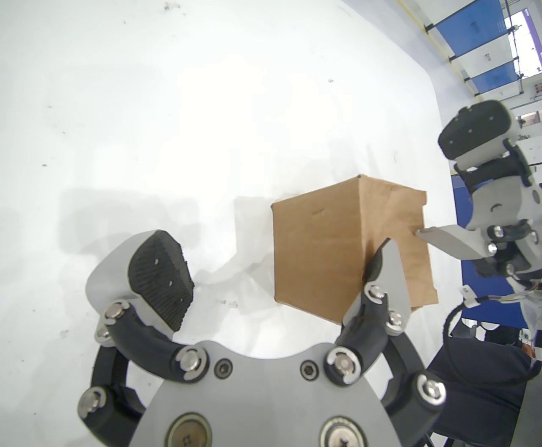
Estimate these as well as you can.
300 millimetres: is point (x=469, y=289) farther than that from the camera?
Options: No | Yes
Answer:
No
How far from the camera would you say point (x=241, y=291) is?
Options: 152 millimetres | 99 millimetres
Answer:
152 millimetres
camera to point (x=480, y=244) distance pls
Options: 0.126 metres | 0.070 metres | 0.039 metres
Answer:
0.126 metres
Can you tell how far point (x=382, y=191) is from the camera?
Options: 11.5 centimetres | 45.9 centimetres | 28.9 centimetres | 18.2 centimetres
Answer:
11.5 centimetres
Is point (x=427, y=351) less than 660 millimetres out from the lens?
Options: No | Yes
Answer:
Yes
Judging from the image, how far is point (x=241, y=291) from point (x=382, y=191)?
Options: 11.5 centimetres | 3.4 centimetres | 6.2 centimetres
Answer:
11.5 centimetres
